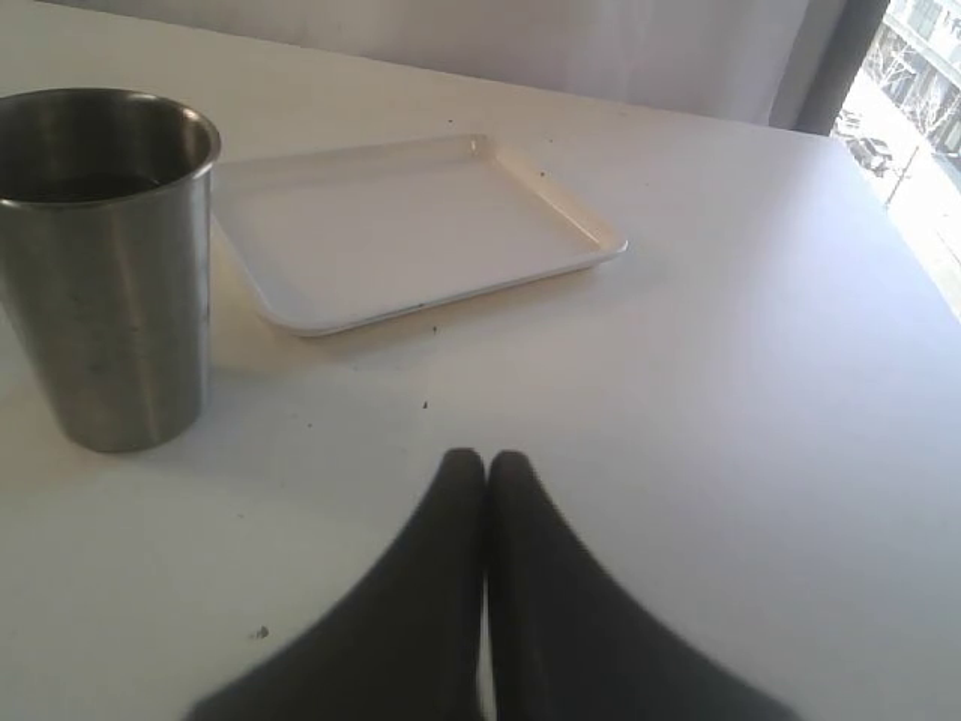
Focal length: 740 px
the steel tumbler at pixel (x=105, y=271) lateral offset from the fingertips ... left: 12.1 cm
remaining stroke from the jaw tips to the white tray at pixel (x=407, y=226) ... 37.0 cm
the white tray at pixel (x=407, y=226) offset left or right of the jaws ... left: 4.3 cm
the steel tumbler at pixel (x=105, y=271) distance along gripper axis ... 13.3 cm
